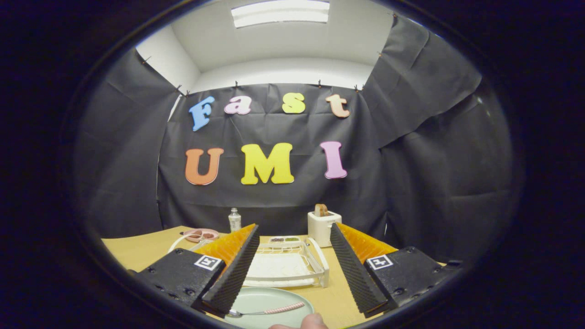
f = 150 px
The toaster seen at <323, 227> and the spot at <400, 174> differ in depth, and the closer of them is the toaster seen at <323, 227>.
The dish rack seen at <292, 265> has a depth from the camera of 15 in.
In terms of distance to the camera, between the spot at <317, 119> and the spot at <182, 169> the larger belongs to the spot at <317, 119>.
